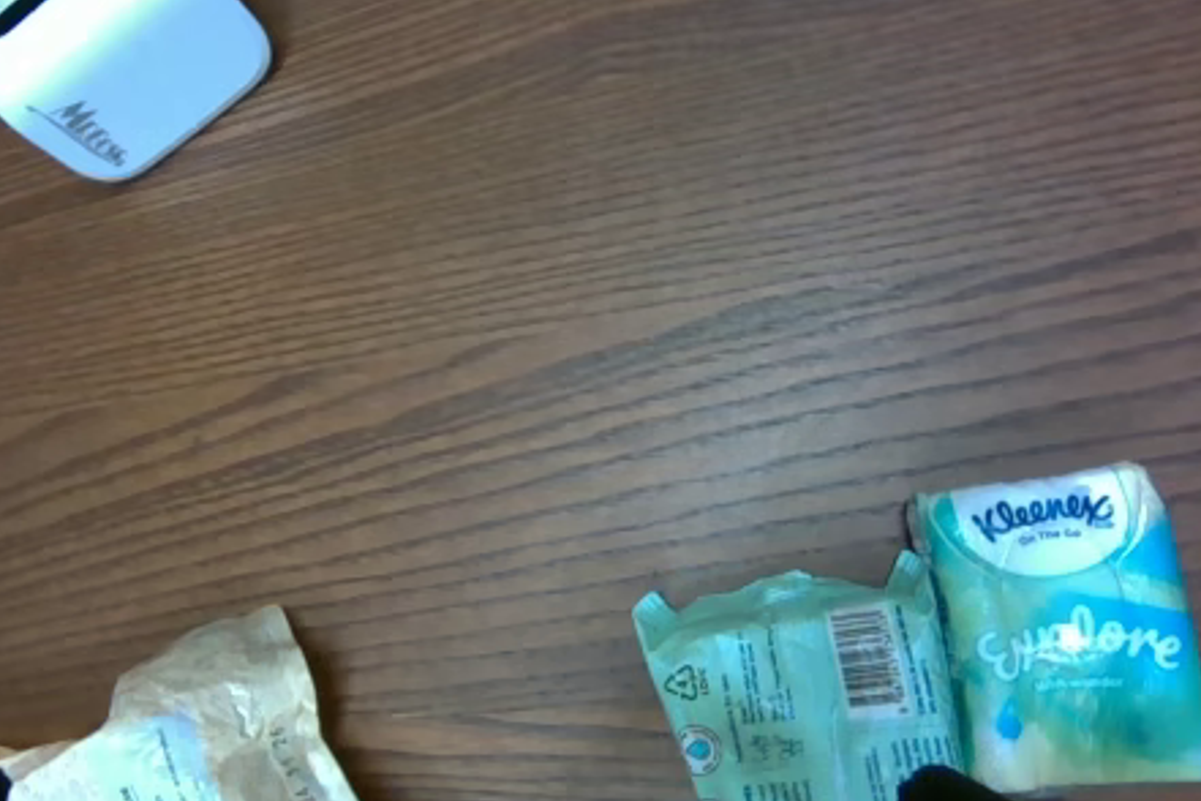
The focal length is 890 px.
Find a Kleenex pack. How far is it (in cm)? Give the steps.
Position in the image: (1052, 551)
Opposite edges: (1031, 483), (1098, 783)
Span in the image = sqrt((1098 - 1031)**2 + (783 - 483)**2) = 307 px
Physical span ~ 7.1 cm
Depth = focal length * physical span / span in the image = 890 * 7.1 / 307 = 20.6 cm
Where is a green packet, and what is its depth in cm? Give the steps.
Position in the image: (796, 663)
Opposite edges: (699, 799), (958, 758)
Span in the image = sqrt((958 - 699)**2 + (799 - 758)**2) = 262 px
Physical span ~ 6.4 cm
Depth = focal length * physical span / span in the image = 890 * 6.4 / 262 = 21.7 cm
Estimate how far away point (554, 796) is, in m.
0.271
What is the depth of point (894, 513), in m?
0.247
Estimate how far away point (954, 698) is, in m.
0.218
